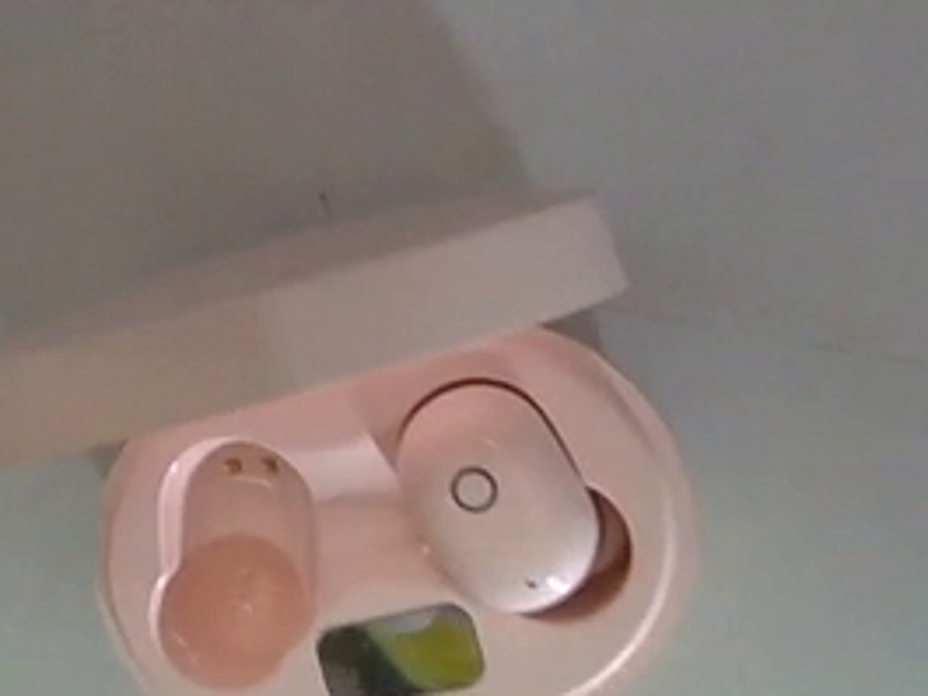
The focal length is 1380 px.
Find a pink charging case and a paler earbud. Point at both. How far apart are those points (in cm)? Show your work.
Pink charging case: at (299, 351), depth ~ 9.5 cm
Paler earbud: at (502, 508), depth ~ 12.6 cm
Offset in the image plane ~ 2.3 cm
Depth offset = 12.6 - 9.5 = 3.1 cm
Total distance = sqrt(offset in the image plane**2 + depth offset**2) = sqrt(2.3**2 + 3.1**2) = 3.9 cm
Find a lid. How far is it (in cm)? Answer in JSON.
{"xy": [355, 299], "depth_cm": 9.5}
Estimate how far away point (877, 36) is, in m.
0.132
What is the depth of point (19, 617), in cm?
16.2
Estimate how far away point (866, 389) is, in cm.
13.6
